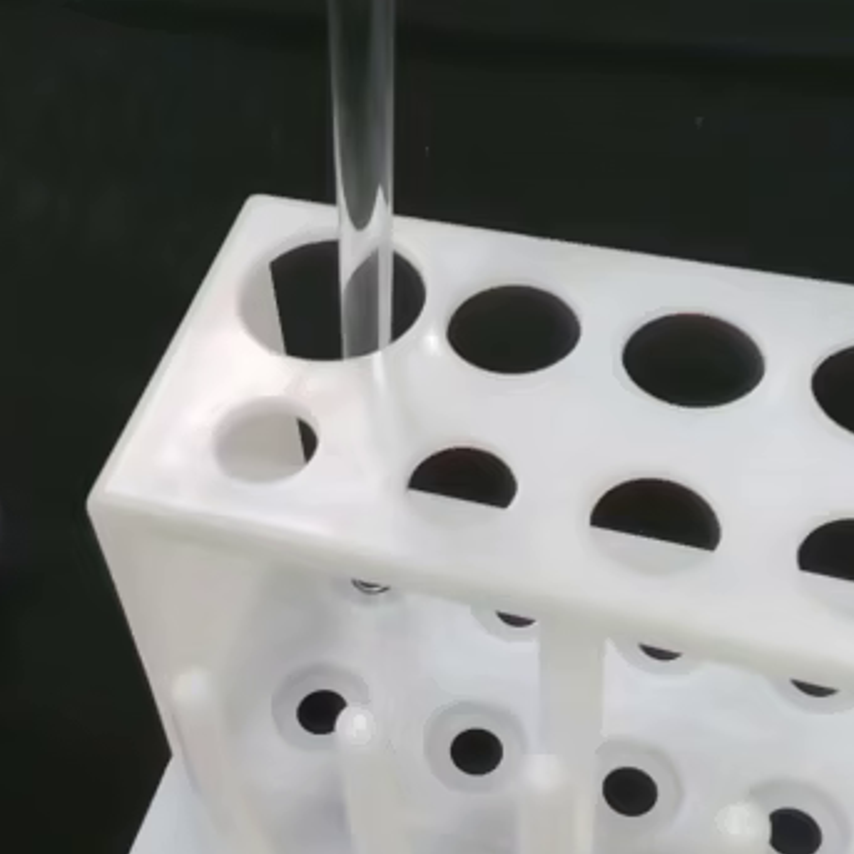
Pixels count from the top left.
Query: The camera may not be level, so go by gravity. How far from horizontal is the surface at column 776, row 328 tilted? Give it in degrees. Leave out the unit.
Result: 2
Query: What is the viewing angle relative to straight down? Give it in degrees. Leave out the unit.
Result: 39
